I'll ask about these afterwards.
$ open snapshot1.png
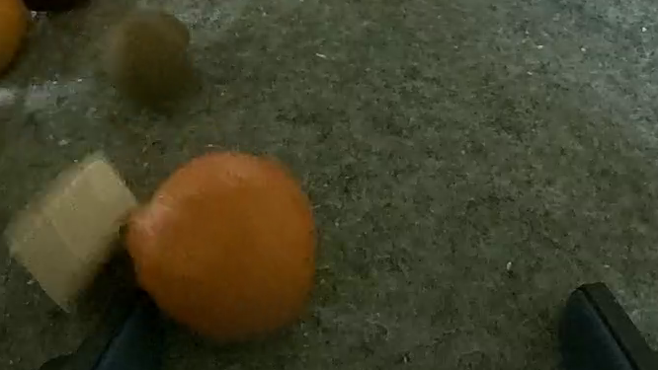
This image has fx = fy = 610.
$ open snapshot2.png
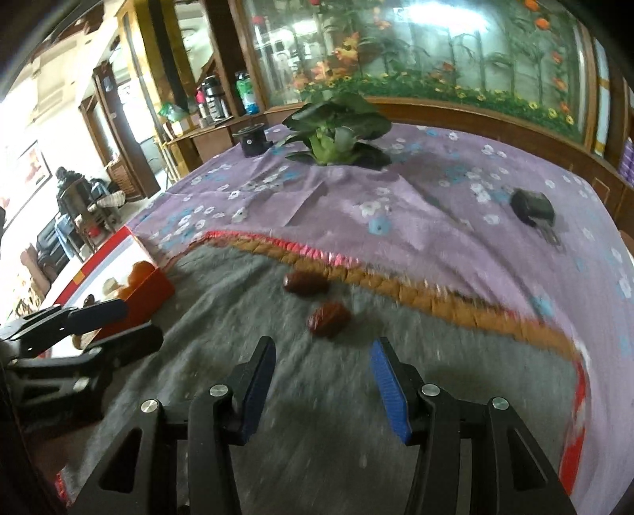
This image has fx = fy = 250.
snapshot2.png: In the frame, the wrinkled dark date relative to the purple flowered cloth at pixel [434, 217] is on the left.
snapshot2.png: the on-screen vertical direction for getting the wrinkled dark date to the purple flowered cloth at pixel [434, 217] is up
